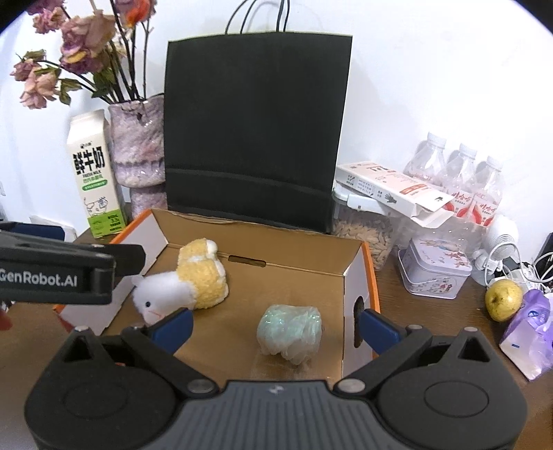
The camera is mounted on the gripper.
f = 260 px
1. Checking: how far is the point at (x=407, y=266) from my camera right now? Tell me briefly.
Approximately 0.367 m.
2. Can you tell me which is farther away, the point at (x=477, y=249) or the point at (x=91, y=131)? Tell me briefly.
The point at (x=477, y=249) is the farther one.
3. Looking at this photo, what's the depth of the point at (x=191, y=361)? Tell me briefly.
Around 0.253 m.
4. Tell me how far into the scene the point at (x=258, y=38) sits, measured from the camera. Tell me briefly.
About 0.228 m from the camera.
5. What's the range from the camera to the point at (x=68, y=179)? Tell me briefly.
Estimated at 0.570 m.
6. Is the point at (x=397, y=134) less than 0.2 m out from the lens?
nope
